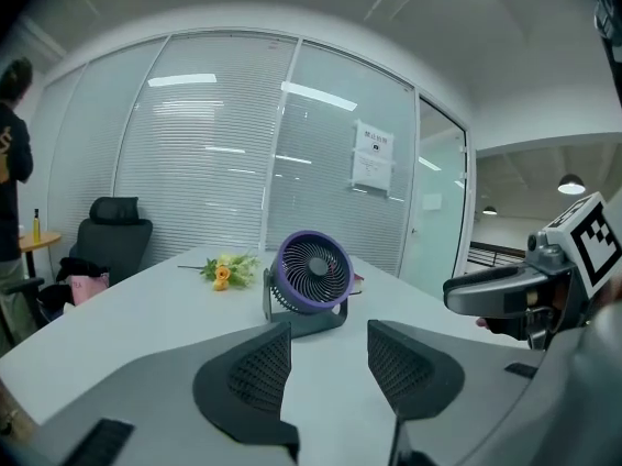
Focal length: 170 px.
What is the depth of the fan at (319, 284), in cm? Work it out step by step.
Real size ≈ 15.8 cm
Edges: (264, 284), (352, 284)
Size in pixels = 352 - 264 = 88 px
Depth = focal length · real size / size in pixels = 170 · 15.8 / 88 = 30.5 cm
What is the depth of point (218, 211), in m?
0.86
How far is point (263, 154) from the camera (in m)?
0.90
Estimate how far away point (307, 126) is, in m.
0.96
